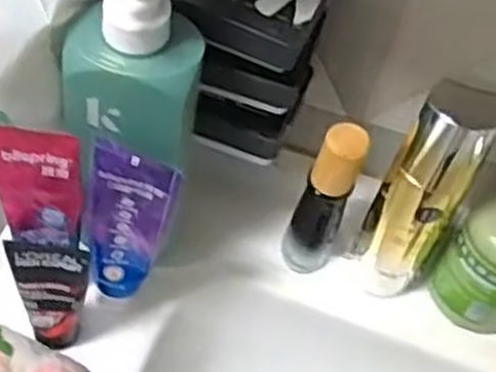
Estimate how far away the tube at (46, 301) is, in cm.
53.0
